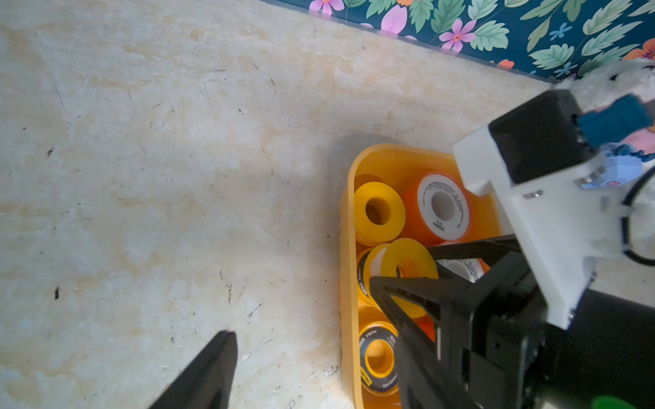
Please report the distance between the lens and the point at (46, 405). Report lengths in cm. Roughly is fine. 18
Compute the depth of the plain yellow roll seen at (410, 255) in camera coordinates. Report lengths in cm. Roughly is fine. 20
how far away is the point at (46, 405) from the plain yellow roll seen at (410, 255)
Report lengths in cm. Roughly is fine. 29
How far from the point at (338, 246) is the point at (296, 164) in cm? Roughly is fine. 10
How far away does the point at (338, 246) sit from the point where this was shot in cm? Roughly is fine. 28
